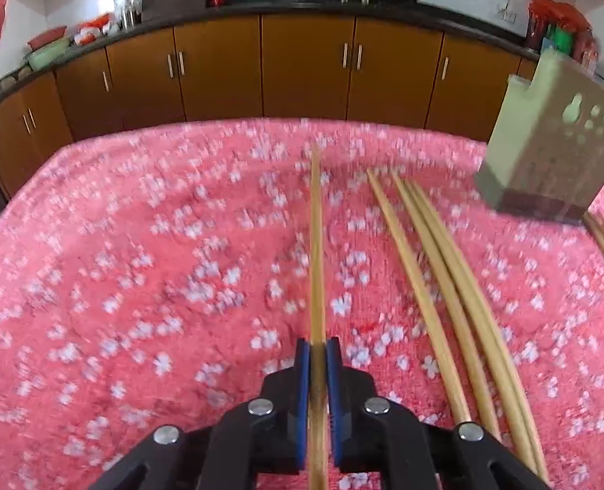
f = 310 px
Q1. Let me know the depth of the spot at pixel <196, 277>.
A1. I'd say 6.4 in.

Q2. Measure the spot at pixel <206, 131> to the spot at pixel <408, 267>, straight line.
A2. Estimated: 9.8 in.

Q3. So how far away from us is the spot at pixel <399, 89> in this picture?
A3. The spot at pixel <399, 89> sits about 47.1 in away.

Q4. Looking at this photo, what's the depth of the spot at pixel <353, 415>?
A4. Maybe 2.7 in.

